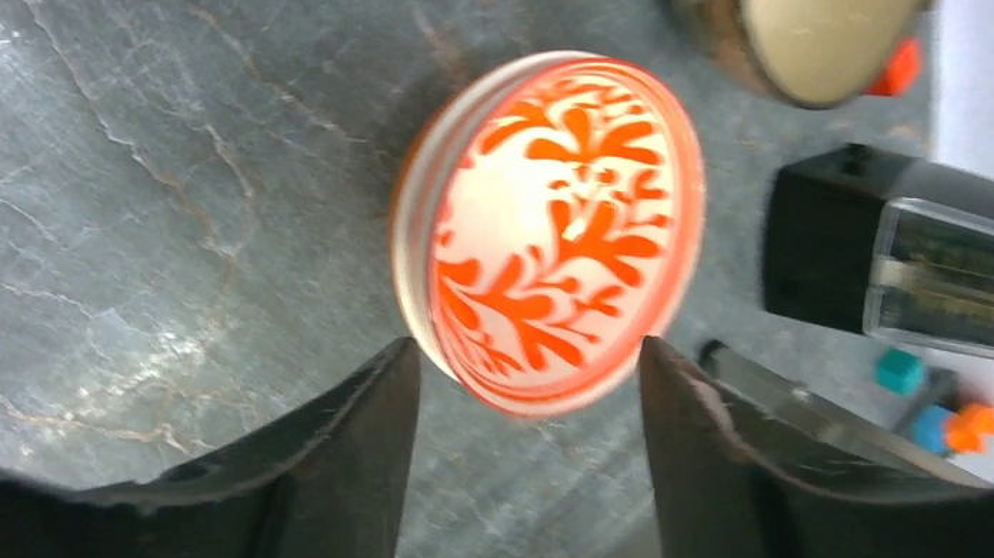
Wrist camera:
Measured left/right from the fingertips, the glossy red-and-white patterned bowl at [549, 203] sits 0.3 inches right.
Counting only the direction the gripper points, the glossy red-and-white patterned bowl is ahead of the jaw tips by 3.6 inches.
